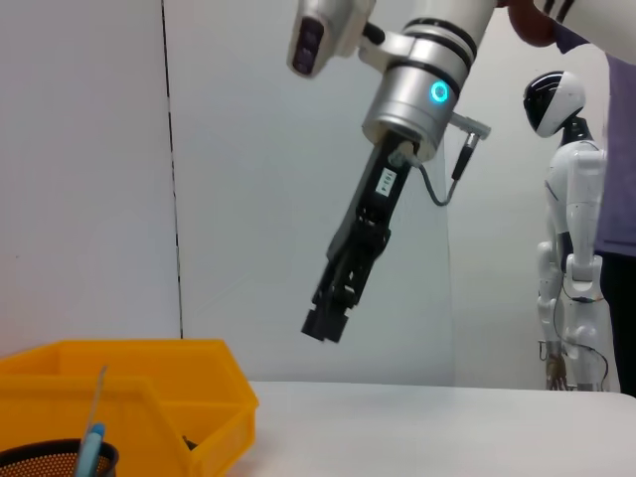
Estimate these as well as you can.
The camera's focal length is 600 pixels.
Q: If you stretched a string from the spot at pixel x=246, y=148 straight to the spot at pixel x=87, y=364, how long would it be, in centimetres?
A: 38.7 cm
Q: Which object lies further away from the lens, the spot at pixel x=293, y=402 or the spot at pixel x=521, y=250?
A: the spot at pixel x=521, y=250
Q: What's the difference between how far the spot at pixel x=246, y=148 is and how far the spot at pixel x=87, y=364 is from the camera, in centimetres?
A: 25.8 cm
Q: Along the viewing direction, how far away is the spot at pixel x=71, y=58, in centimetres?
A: 67.8 cm
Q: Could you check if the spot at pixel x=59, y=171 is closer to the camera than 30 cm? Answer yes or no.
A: no
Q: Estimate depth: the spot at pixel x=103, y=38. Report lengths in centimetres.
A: 73.8 cm
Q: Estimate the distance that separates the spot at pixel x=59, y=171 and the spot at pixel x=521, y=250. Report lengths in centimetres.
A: 210.3 cm
